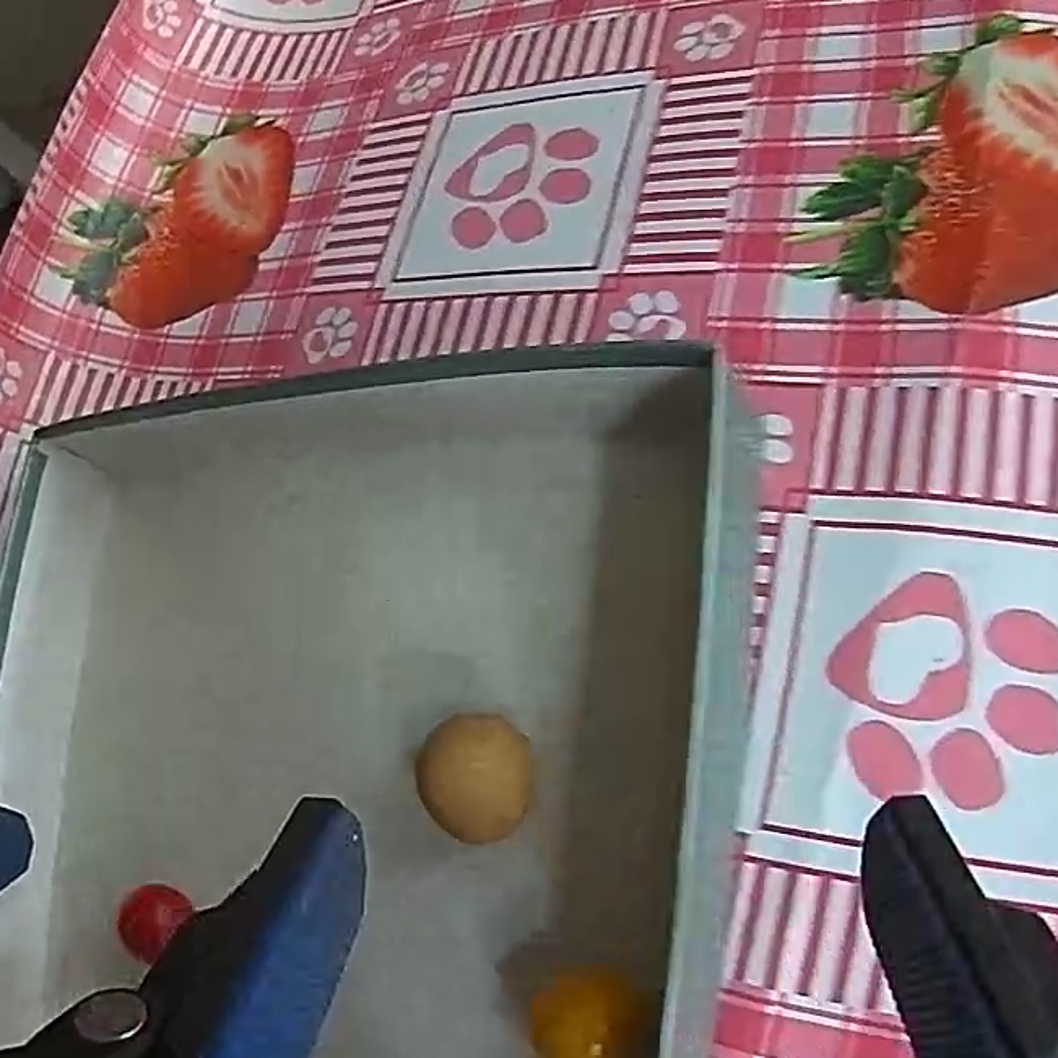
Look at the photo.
Quick check: width of the round tan fruit at (475, 764)? Give it in inches.
0.9 inches
Estimate depth: the round tan fruit at (475, 764).
A) 3.9 inches
B) 7.3 inches
B
